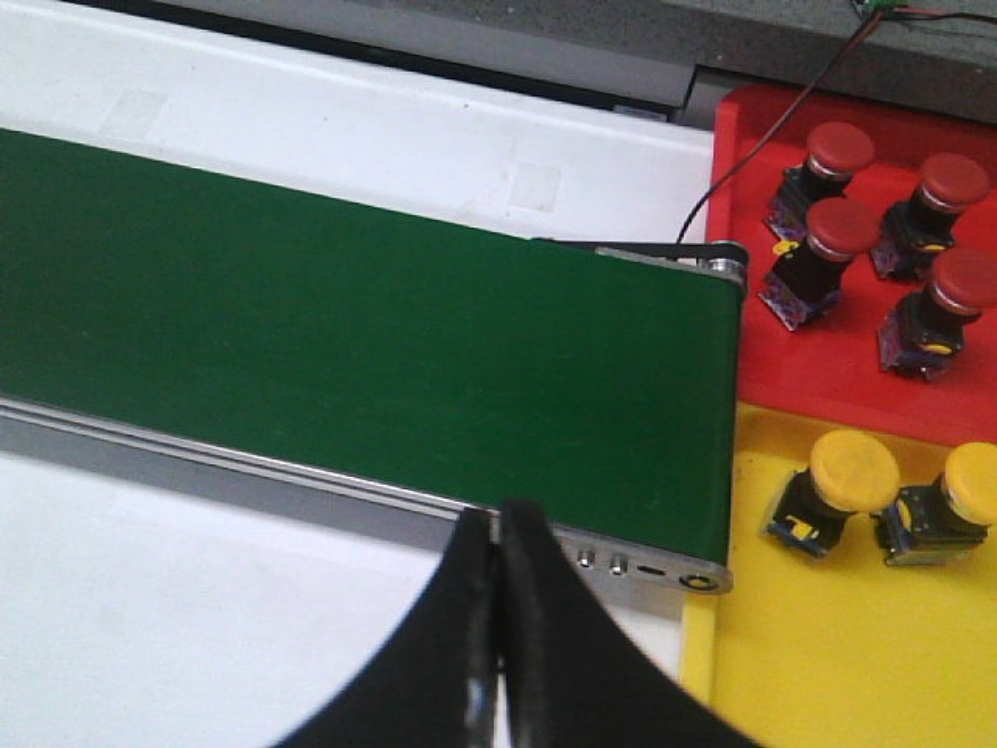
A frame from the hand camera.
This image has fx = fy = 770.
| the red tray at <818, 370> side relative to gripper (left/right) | Right |
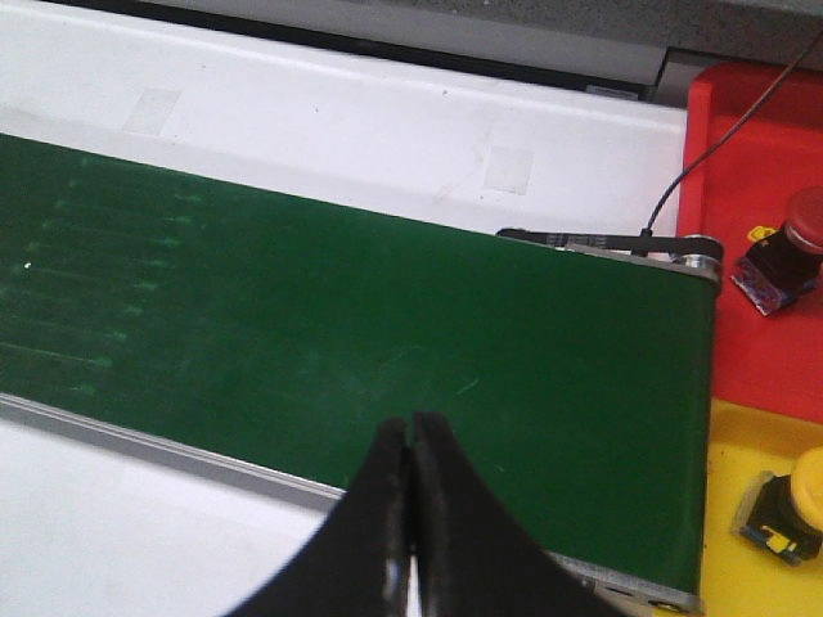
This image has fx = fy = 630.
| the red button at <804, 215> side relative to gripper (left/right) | Right |
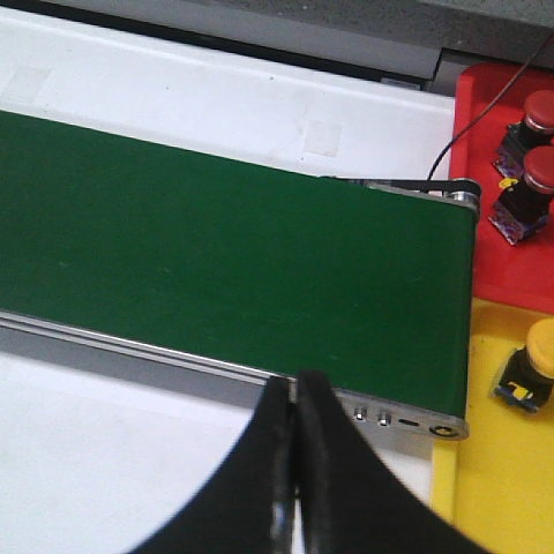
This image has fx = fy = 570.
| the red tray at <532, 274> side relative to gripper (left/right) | Right |
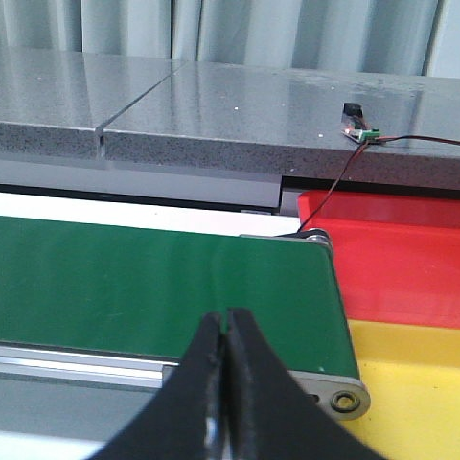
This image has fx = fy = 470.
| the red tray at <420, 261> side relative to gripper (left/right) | Right |
